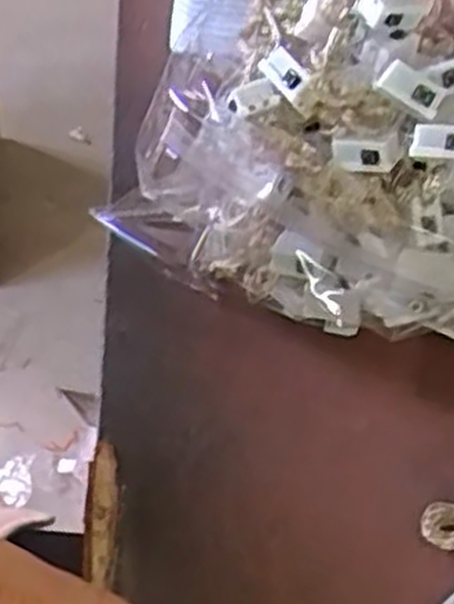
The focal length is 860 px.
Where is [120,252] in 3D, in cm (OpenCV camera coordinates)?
(-5.6, -2.5, 45.7)

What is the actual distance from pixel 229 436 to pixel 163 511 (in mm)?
47

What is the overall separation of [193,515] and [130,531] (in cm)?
2.8

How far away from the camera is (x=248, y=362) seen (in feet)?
1.394

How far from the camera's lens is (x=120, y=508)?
1.205 feet

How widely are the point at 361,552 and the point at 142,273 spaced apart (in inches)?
7.14

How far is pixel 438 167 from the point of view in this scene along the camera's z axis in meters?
0.359

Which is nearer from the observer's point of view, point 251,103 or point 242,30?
point 251,103

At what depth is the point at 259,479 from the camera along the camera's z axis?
1.256ft

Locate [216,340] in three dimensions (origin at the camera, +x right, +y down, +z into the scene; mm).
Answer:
(-5, 20, 433)

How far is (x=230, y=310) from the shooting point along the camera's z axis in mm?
447

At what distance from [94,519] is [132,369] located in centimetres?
7.8

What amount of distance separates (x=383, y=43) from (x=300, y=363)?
0.505 feet

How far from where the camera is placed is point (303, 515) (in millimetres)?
373

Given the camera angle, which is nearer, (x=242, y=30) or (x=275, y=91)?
(x=275, y=91)

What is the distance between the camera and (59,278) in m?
1.410

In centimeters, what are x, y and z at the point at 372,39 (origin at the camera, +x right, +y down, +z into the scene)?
(6.4, -11.4, 38.3)

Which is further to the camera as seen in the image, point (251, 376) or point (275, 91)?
point (251, 376)

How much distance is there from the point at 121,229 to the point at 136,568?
0.191m

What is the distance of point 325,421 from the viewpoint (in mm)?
405

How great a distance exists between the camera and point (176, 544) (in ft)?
1.186
